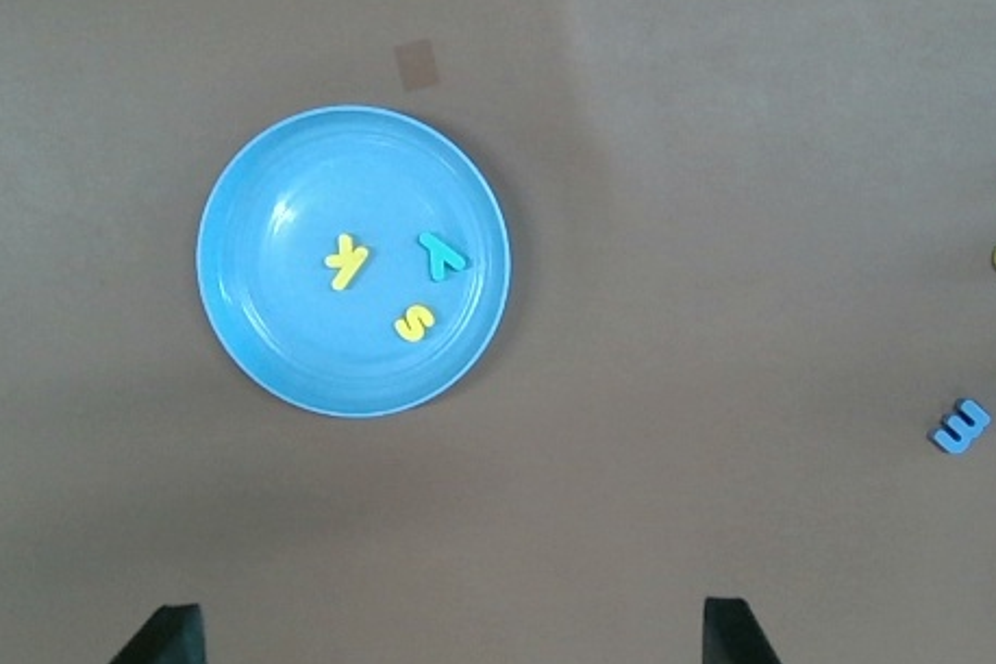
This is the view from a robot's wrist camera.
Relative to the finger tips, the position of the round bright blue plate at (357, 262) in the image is higher.
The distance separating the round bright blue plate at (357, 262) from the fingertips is 404 mm.
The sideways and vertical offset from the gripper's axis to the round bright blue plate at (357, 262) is 90 mm left and 52 mm up.
